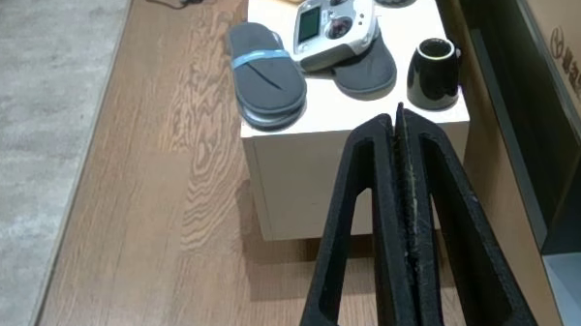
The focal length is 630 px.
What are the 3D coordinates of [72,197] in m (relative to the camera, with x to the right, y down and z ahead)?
(-0.503, 0.077, 1.475)

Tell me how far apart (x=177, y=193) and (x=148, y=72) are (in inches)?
18.18

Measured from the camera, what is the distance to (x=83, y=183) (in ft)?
4.939

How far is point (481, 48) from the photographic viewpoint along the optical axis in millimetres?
1112

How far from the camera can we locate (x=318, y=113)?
1.026 metres

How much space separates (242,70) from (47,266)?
0.642 meters

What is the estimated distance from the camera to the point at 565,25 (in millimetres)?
755

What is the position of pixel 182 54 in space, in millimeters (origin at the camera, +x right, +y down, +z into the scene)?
(-310, -314, 1803)

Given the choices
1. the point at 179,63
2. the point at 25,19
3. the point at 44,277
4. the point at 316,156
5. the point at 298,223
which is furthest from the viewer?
the point at 25,19

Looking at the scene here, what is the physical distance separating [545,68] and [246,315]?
2.413ft

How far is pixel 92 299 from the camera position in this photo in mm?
1293

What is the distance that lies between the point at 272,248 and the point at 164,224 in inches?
9.95

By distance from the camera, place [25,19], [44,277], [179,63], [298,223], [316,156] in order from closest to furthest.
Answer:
[316,156] → [298,223] → [44,277] → [179,63] → [25,19]

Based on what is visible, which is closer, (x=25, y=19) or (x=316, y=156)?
(x=316, y=156)

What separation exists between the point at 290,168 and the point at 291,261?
0.312m

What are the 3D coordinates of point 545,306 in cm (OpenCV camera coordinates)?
(35.1, 19.7, 83.6)

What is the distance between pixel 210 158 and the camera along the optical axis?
1.526 metres

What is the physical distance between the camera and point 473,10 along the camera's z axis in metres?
1.179

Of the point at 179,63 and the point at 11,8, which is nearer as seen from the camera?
the point at 179,63

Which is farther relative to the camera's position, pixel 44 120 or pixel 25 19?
pixel 25 19

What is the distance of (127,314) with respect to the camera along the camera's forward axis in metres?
1.261

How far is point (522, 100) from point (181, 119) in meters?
0.931

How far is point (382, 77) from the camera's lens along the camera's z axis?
103.9cm
